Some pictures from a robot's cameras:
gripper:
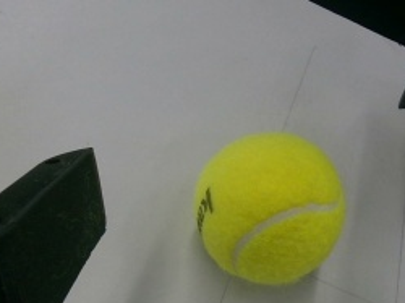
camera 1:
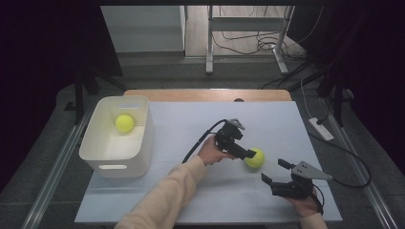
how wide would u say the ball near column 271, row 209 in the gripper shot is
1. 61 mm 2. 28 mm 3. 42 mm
1.
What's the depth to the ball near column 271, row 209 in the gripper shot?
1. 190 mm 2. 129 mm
2.
